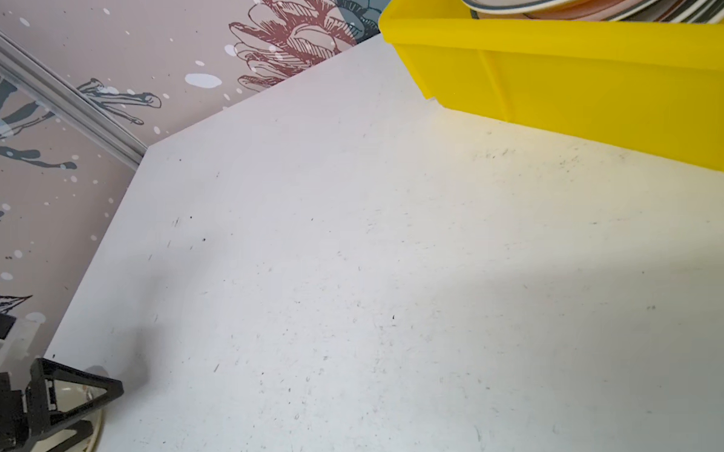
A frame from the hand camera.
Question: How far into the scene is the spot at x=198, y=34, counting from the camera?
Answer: approx. 0.645 meters

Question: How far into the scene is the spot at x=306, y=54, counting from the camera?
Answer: approx. 0.630 meters

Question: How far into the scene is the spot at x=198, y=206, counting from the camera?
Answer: approx. 0.603 meters

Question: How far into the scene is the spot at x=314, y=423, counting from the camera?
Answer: approx. 0.306 meters

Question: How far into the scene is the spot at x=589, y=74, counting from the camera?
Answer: approx. 0.247 meters

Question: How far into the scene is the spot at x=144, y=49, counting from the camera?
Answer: approx. 0.687 meters

